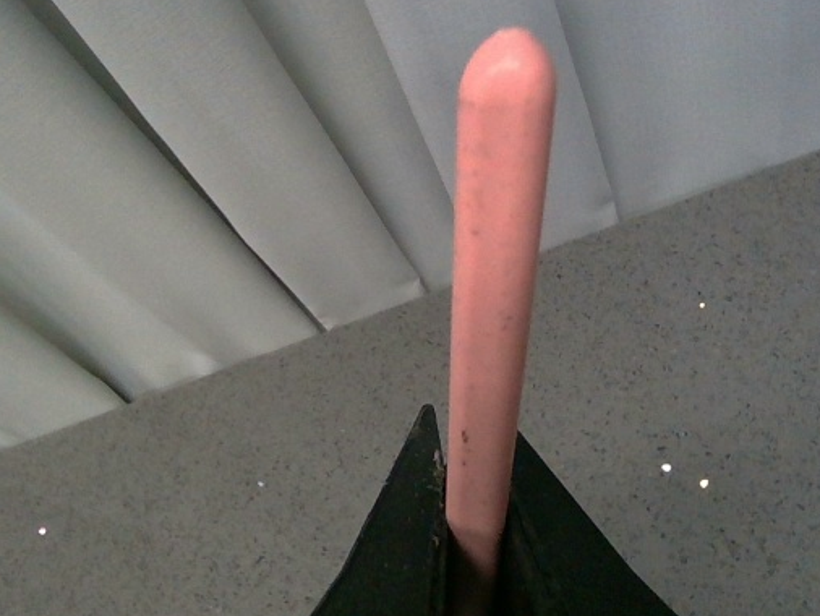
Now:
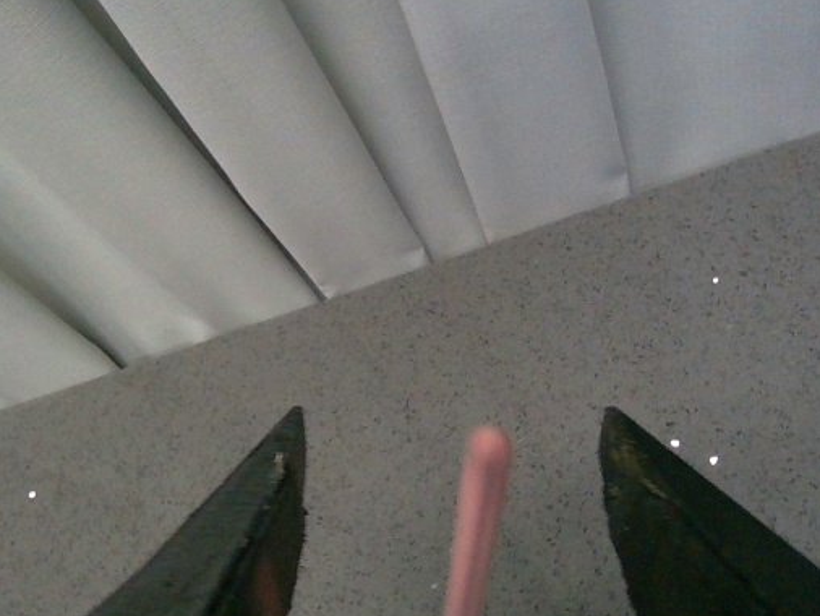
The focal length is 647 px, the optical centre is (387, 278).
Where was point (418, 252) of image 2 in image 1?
[414, 282]
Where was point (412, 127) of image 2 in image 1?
[403, 164]
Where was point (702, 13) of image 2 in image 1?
[678, 49]
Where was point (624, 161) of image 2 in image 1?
[611, 188]
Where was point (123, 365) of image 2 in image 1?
[130, 400]
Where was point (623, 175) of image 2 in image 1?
[610, 203]
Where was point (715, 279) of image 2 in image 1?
[702, 304]
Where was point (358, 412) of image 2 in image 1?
[359, 442]
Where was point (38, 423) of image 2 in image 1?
[46, 460]
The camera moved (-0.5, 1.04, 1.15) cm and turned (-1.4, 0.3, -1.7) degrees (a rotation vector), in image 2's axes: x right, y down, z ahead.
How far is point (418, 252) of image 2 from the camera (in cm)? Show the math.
Match in image 1: (414, 282)
Lens distortion: small
Corrected for the turn = (414, 282) rotated by (1.4, -0.3, 1.7) degrees = (411, 267)
Disparity in y = 267 - 252 = 15 px
Pixels from centre = 267 - 278 = -11 px
Depth = (focal length * move down - pixels from centre * move ahead) / disparity = (647 * 1.04 - (-11) * 1.15) / 15 = (672.88 - (-12.65)) / 15 = 685.53 / 15 = 45.7 cm
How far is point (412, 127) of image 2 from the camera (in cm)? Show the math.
Match in image 1: (403, 164)
Lens distortion: small
Corrected for the turn = (403, 164) rotated by (1.4, -0.3, 1.7) degrees = (403, 148)
Disparity in y = 148 - 127 = 21 px
Pixels from centre = 148 - 278 = -130 px
Depth = (focal length * move down - pixels from centre * move ahead) / disparity = (647 * 1.04 - (-130) * 1.15) / 21 = (672.88 - (-149.5)) / 21 = 822.38 / 21 = 39.2 cm
